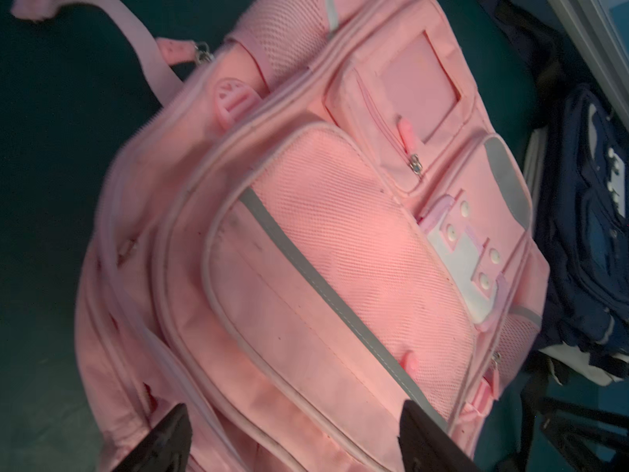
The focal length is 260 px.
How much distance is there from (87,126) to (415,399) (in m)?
0.272

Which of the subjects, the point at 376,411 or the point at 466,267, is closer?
the point at 376,411

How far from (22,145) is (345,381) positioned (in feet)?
0.724

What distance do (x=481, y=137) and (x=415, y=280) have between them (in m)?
0.150

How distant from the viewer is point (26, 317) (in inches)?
5.00

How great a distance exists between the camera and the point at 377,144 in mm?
188

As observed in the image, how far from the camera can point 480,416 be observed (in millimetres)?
244

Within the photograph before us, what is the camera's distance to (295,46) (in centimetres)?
16.8

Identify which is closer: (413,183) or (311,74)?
(311,74)

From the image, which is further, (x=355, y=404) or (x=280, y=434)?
(x=355, y=404)

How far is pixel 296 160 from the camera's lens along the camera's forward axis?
0.152 meters

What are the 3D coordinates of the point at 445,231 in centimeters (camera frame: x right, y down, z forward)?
(10.4, -0.3, 22.0)

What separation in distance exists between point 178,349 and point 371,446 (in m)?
0.140

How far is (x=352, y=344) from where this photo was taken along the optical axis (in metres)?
0.168

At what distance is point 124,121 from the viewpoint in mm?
155

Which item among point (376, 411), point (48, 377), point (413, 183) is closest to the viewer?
point (48, 377)

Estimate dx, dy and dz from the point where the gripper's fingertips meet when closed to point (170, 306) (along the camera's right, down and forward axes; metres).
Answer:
(-0.063, -0.021, 0.028)

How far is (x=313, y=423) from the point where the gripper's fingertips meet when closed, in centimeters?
8.1

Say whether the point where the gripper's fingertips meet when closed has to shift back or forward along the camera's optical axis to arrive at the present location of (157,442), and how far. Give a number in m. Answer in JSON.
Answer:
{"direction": "back", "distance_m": 0.027}

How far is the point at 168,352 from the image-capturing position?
11.4 centimetres

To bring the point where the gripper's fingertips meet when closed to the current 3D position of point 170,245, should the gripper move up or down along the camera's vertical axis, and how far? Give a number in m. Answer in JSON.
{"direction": "up", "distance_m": 0.048}

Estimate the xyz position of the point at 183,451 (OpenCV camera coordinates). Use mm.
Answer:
(-42, 64, 79)

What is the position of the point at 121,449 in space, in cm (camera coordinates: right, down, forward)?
(-9.2, 9.5, 11.6)

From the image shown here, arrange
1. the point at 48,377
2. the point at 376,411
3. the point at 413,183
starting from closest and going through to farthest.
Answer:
the point at 48,377 < the point at 376,411 < the point at 413,183

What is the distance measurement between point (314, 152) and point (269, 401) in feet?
0.443

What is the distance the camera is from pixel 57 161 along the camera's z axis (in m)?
0.137

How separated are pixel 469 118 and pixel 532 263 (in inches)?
6.67
